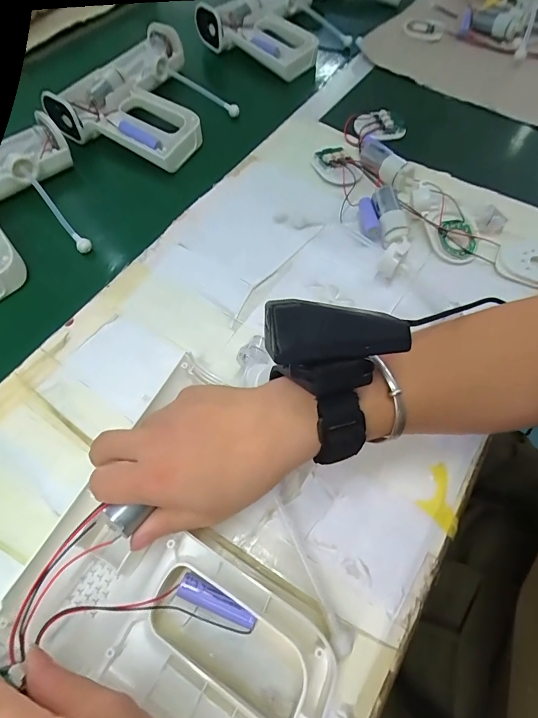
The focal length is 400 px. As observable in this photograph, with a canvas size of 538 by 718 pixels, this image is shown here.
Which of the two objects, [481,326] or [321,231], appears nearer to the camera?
[481,326]

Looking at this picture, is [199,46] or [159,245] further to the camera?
[199,46]

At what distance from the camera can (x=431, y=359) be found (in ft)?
0.808

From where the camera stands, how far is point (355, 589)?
0.827ft

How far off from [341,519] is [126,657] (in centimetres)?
14.9

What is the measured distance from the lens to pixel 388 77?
0.554 metres

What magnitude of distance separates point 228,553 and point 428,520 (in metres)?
0.138

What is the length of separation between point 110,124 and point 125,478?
454 mm

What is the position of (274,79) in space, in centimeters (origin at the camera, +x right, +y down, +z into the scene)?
(0.9, -40.7, 58.0)

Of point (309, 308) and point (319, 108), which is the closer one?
point (309, 308)

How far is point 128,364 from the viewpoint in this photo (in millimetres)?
333

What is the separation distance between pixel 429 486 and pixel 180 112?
1.581ft

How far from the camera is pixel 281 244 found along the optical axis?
39.1 cm

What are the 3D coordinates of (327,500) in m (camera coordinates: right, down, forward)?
(0.041, 0.098, 0.277)

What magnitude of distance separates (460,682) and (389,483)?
14.7 cm

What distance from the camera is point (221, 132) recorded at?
0.538 meters

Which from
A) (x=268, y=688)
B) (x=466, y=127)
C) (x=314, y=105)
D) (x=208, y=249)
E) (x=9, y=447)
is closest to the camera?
(x=268, y=688)

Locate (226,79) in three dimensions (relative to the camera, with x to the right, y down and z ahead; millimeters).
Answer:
(-66, -441, 627)

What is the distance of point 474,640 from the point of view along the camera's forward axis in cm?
28.9

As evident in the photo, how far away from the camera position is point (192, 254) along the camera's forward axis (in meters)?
0.375

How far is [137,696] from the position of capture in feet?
0.693

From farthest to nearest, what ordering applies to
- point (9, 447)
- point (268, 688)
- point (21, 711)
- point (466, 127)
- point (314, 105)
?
point (314, 105), point (466, 127), point (9, 447), point (268, 688), point (21, 711)

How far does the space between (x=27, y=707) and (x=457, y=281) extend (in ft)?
1.344
